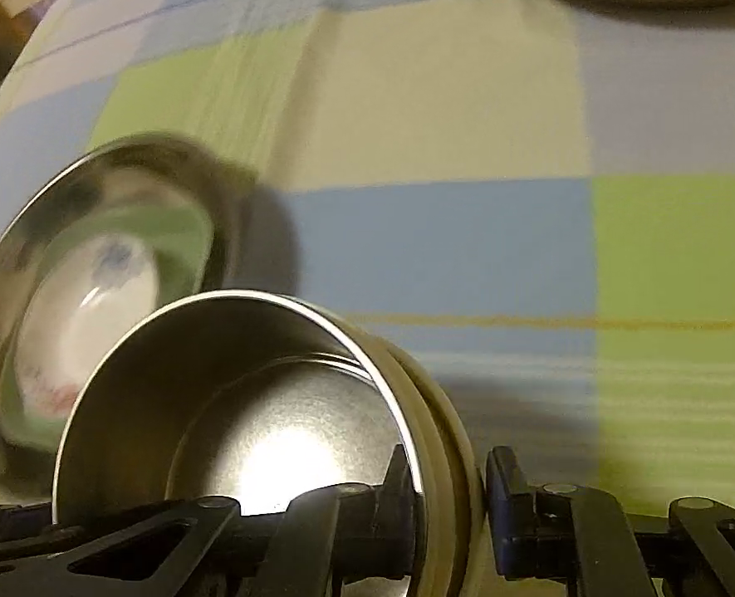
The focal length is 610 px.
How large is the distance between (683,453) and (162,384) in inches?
6.79

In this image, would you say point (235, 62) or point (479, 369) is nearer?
point (479, 369)

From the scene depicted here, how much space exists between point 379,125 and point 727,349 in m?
0.20

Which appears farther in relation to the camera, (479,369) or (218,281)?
(218,281)

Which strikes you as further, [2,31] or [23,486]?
[2,31]

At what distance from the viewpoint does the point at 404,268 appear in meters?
0.27

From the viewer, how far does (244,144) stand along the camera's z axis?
35.3cm

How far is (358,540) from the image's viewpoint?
8.9cm

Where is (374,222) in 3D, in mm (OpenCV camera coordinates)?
(3, -36, 290)

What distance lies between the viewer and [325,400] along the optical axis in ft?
0.55

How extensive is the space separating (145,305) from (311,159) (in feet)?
0.38

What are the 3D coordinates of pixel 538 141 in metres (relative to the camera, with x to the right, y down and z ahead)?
(0.079, -0.074, 0.277)

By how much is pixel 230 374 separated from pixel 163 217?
7.43 inches

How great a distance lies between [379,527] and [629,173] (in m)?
0.21

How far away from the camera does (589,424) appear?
21.1 centimetres

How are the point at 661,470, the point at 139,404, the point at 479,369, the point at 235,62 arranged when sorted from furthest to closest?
the point at 235,62
the point at 479,369
the point at 661,470
the point at 139,404

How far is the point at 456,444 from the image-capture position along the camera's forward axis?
129 mm

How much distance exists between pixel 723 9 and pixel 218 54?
335 millimetres

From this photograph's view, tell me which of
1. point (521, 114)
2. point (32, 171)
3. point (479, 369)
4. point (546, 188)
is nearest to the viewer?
point (479, 369)

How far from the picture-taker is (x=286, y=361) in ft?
0.56

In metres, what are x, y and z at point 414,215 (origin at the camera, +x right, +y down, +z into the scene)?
(0.021, -0.038, 0.283)

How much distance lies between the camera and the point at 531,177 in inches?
10.60

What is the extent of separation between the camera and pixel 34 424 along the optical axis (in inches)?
12.24
